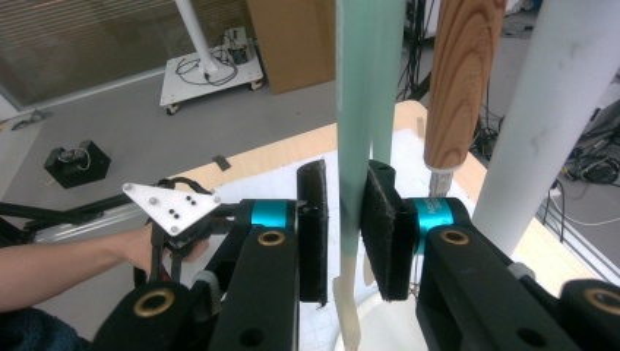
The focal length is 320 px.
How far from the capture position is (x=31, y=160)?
6.301ft

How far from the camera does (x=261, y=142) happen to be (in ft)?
5.50

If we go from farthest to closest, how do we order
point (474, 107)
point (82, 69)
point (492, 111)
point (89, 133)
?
point (82, 69) → point (89, 133) → point (492, 111) → point (474, 107)

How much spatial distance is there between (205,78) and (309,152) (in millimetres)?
1706

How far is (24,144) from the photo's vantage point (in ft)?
6.78

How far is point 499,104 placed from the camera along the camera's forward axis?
63.58 inches

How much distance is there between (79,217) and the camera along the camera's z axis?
146.3cm

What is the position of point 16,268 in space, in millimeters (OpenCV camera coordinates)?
(-378, 121, 406)

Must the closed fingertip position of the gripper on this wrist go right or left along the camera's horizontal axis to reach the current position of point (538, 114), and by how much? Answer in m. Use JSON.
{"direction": "right", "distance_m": 0.049}

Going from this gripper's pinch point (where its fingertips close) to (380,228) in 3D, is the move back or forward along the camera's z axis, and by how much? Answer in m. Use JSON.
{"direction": "back", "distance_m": 0.031}

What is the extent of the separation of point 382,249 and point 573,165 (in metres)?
1.53

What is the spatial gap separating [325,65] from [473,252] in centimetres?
197.8

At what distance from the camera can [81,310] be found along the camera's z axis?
120.3 cm

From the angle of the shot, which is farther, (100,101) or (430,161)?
(100,101)

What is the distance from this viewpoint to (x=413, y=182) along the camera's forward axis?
0.53 metres

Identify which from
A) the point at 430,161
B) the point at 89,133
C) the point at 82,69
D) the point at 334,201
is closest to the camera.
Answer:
the point at 430,161

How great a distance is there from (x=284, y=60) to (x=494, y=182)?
1.87m

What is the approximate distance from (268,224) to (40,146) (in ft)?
8.48

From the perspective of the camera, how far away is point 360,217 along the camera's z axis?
0.321ft

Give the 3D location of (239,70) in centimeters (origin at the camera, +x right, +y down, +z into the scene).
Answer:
(-46.8, -68.0, 208.2)

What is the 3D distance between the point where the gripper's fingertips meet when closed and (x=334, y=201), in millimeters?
426

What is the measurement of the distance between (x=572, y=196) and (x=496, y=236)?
1.40 m

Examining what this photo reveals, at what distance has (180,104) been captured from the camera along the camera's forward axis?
6.791 feet

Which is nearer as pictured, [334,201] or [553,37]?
[553,37]

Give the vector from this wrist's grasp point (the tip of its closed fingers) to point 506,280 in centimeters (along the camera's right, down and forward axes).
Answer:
(2.5, 1.2, -5.7)

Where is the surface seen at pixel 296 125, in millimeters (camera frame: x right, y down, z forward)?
(-78, -269, 1730)

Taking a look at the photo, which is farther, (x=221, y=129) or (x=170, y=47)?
(x=170, y=47)
